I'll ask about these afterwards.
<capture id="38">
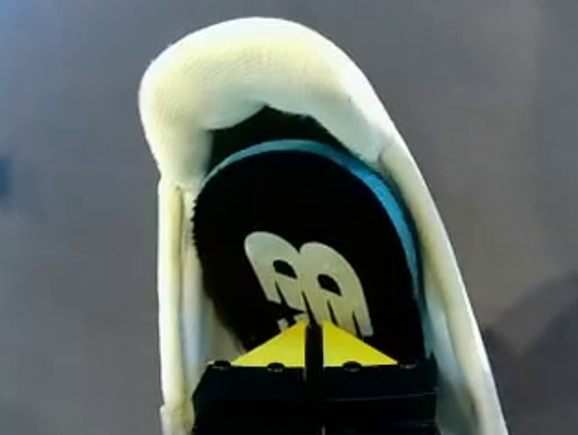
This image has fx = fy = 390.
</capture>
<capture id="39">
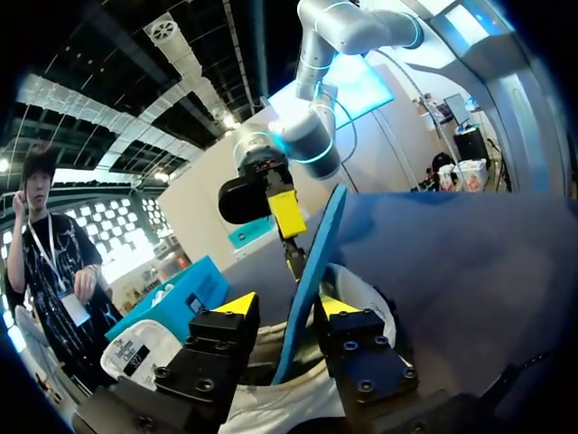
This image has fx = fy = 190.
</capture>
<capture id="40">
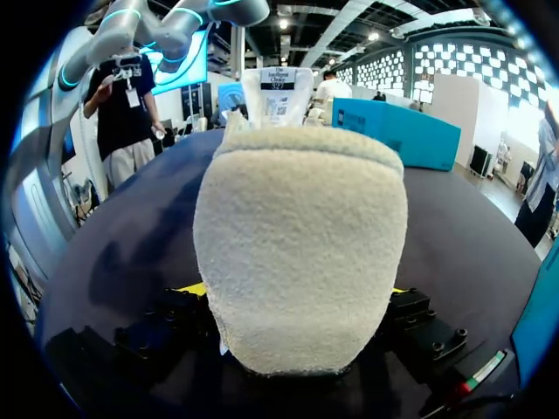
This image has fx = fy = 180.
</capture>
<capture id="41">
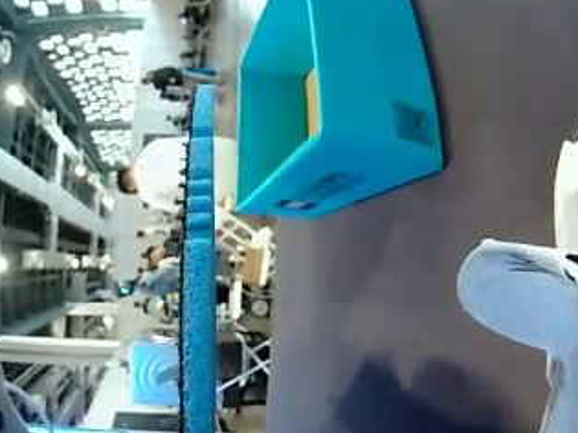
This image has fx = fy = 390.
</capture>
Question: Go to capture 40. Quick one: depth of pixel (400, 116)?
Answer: Approximately 29.9 centimetres

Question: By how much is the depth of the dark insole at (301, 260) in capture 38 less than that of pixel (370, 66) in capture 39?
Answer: 109.1 centimetres

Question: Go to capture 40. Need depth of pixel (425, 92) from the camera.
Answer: Approximately 359.7 centimetres

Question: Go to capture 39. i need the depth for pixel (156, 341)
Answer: Approximately 10.8 centimetres

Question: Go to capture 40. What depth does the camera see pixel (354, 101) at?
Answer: Approximately 41.8 centimetres

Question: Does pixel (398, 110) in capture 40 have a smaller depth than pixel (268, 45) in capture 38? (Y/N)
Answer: N

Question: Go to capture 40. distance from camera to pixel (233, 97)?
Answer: Approximately 223.4 centimetres

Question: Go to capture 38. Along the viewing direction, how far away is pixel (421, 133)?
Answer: Approximately 17.5 centimetres

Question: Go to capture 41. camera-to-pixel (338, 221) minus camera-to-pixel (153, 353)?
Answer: Approximately -206.0 centimetres

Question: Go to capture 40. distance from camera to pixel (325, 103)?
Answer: Approximately 207.0 centimetres

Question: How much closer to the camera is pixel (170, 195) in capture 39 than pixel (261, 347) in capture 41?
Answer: 54.0 centimetres

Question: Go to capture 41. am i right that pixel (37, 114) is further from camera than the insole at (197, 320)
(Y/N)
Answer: Y

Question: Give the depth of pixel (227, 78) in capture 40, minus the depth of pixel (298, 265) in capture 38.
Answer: 407.5 centimetres

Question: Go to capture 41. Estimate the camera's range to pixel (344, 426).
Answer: Approximately 49.6 centimetres

